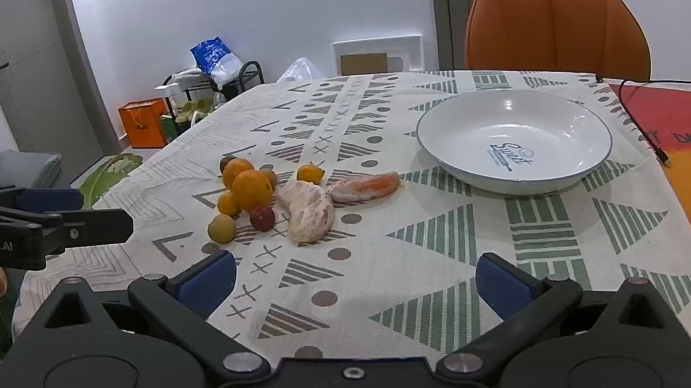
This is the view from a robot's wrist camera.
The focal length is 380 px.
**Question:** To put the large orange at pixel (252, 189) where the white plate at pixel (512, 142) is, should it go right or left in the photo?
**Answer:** right

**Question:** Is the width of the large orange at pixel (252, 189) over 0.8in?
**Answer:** yes

